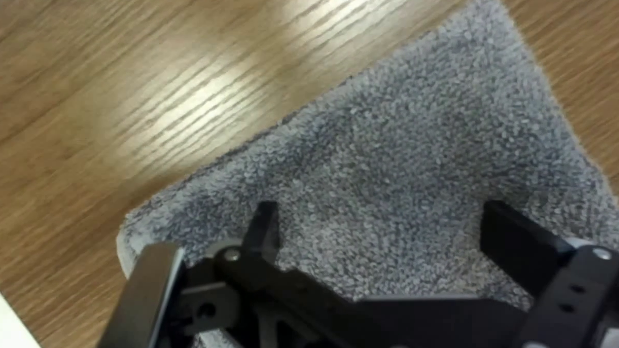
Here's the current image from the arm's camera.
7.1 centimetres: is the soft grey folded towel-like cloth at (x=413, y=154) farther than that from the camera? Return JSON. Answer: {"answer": true}
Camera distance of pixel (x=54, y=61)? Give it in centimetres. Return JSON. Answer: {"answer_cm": 18.0}
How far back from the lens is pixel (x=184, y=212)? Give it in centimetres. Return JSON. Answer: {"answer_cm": 17.2}
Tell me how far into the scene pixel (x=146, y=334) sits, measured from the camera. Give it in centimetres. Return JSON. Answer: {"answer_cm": 8.1}
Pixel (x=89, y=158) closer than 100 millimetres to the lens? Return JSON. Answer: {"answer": false}
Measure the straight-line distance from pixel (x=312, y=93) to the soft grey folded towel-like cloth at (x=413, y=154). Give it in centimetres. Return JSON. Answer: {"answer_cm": 5.4}
